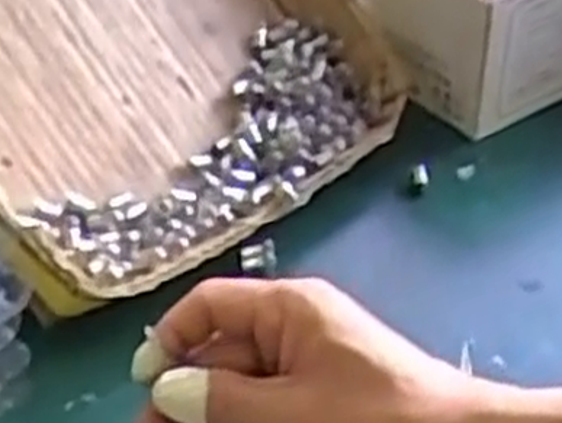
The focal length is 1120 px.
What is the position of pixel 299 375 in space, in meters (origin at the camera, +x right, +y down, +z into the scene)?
(0.008, 0.067, 0.454)

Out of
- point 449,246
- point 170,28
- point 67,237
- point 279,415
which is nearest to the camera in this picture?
point 279,415

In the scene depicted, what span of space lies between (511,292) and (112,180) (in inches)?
8.65

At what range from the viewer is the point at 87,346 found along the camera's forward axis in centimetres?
53.5

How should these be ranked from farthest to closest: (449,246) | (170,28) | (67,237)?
(170,28) → (449,246) → (67,237)

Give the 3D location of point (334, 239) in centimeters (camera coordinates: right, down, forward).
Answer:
(2.9, 1.5, 61.4)

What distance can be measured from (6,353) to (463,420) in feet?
0.662

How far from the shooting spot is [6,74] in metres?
0.604

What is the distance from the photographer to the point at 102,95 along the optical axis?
626 mm

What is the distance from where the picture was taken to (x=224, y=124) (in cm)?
65.7

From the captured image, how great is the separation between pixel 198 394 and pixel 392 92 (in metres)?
0.298

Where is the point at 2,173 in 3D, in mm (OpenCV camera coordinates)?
(-144, -19, 577)

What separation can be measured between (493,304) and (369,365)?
0.161 meters

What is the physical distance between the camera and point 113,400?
514 millimetres

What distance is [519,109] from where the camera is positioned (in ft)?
2.360

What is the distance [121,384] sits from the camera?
1.701 ft

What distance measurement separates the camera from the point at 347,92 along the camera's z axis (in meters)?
0.682

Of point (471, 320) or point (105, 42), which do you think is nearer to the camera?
point (471, 320)

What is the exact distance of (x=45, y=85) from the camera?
0.611 m

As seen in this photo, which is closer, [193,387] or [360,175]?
[193,387]

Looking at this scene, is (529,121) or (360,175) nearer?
(360,175)

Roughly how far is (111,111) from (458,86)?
216 mm

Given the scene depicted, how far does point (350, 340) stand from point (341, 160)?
20.9cm
